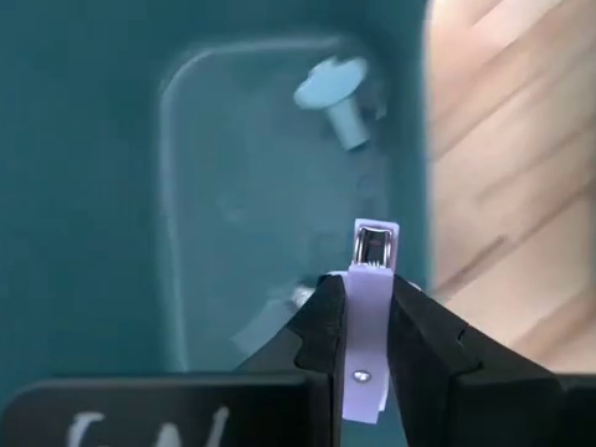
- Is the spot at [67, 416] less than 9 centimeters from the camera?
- yes
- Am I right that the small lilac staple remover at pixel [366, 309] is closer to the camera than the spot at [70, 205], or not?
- yes
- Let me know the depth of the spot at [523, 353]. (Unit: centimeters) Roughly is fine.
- I'd say 23 centimeters.
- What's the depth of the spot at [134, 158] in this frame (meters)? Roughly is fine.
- Looks like 0.26 meters.
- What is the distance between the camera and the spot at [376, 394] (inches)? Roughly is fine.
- Roughly 4 inches from the viewpoint.
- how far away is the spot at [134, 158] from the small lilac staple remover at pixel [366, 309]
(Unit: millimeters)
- Around 207 millimeters, point to point.
